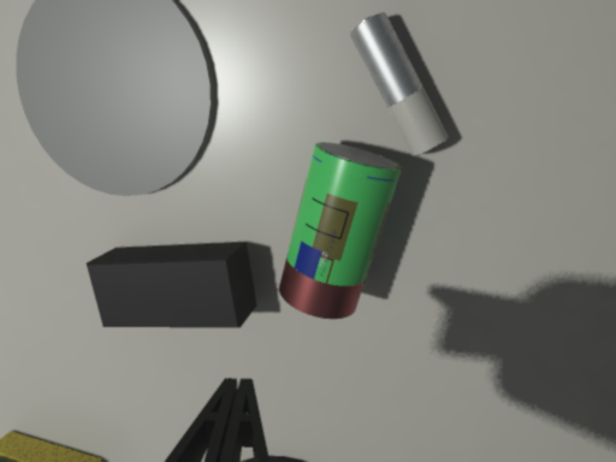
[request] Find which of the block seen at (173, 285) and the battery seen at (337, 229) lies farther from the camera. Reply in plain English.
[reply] The block is deeper.
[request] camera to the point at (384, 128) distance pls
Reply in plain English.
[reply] 18.0 cm.
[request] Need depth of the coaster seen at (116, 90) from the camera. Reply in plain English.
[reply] 19.7 cm from the camera.
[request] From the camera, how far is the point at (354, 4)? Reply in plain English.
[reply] It's about 17.0 cm away.
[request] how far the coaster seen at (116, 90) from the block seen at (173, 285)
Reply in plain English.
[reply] approx 8.7 cm
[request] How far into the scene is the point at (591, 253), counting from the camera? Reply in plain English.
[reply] 17.6 cm from the camera.
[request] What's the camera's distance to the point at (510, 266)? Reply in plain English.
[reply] 18.5 cm, roughly.
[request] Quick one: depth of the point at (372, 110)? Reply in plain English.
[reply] It's about 17.9 cm away.
